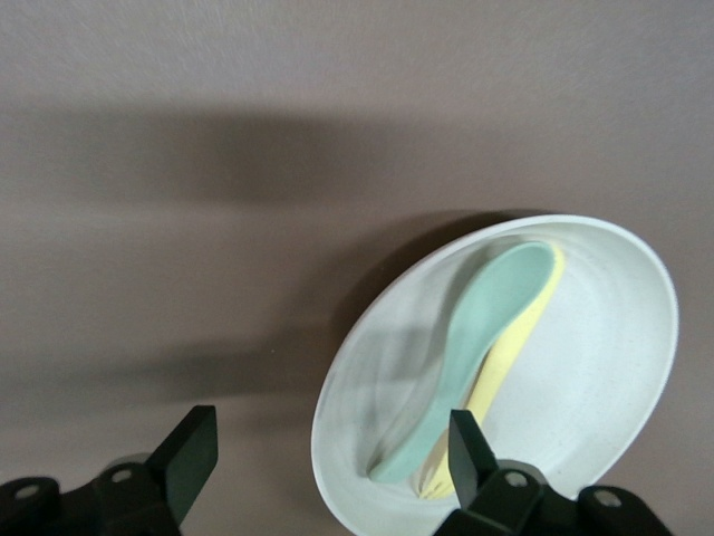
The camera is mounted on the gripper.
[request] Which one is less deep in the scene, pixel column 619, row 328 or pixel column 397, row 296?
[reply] pixel column 397, row 296
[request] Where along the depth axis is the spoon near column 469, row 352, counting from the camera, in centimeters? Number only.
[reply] 20.4
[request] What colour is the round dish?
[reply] The round dish is white.
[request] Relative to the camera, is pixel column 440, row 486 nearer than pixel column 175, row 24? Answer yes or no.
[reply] No.
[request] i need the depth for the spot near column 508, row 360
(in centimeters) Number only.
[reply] 22.3
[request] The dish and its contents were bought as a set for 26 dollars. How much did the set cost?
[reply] 26 dollars
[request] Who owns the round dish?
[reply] The photo can't tell us who owns the dish.
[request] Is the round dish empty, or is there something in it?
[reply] It is not empty, as there are utensils lying in it.
